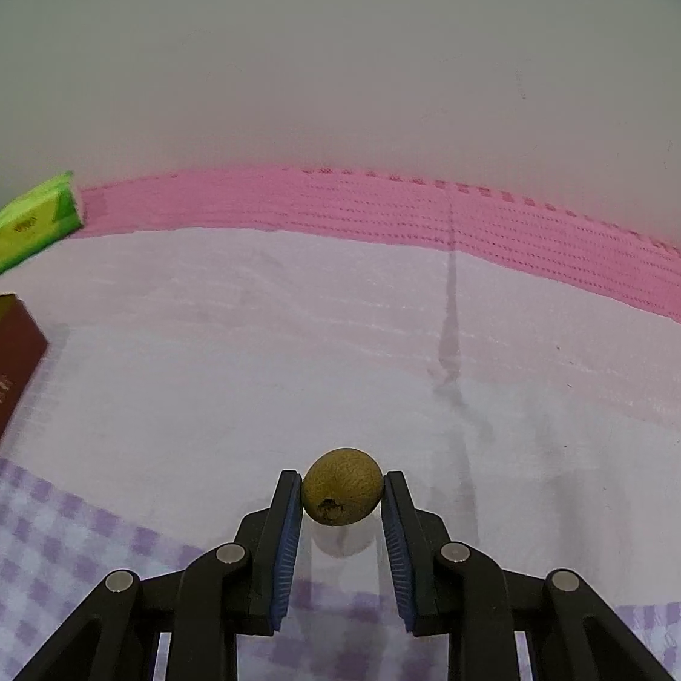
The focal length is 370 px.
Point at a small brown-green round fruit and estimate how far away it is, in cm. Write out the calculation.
Position in the image: (341, 485)
Edges: (302, 487), (382, 487)
Size in pixels = 382 - 302 = 80 px
True size: about 2.5 cm
Distance = focal length * true size / size in pixels = 370 * 2.5 / 80 = 11.6 cm
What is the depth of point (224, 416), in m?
0.183
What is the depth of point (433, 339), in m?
0.216
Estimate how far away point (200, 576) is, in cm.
6.8
